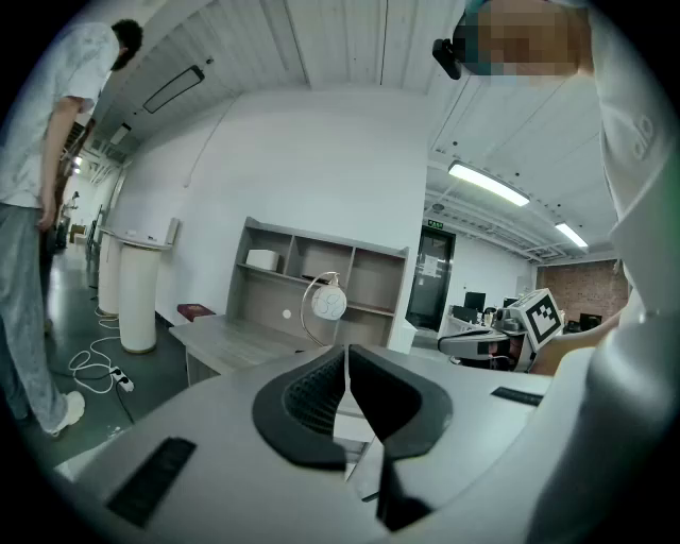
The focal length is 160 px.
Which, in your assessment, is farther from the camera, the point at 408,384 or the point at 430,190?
the point at 430,190

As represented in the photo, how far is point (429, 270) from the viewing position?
343.7 centimetres

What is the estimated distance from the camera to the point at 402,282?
73.1cm

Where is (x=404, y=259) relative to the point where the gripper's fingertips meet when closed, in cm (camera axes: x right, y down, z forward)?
(29.7, -10.0, 64.5)

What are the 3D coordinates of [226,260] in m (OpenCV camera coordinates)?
(-0.791, -0.058, 0.962)

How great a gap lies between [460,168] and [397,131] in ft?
3.083

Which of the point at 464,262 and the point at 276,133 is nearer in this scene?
the point at 276,133

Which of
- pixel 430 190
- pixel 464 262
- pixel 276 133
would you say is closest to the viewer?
pixel 276 133

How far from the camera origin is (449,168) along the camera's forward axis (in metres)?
1.419

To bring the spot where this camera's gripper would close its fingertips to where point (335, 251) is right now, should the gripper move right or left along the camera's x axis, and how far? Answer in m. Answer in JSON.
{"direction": "left", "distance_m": 0.047}

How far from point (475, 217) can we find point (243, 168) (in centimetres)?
422.7

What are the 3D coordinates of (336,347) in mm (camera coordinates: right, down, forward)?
(-4, 53, 101)

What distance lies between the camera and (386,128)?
957 millimetres

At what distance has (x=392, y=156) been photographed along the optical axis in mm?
934

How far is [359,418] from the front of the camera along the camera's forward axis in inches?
15.89

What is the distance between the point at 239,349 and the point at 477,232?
4.722m

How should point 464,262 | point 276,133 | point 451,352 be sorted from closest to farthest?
1. point 451,352
2. point 276,133
3. point 464,262

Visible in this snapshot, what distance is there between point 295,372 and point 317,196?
3.358 ft

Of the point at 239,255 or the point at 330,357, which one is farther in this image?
the point at 239,255

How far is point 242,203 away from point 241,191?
0.346ft

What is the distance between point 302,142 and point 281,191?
0.438 meters

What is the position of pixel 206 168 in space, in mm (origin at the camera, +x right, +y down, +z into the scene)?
(-1237, -924, 1057)

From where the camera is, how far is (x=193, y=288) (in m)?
0.969

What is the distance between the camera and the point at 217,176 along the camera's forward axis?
1.033 meters

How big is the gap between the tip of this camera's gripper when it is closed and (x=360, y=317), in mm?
784

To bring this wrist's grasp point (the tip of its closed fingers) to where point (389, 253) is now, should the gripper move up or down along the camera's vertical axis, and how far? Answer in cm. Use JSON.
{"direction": "up", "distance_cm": 13.0}

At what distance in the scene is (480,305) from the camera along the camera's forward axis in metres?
2.299
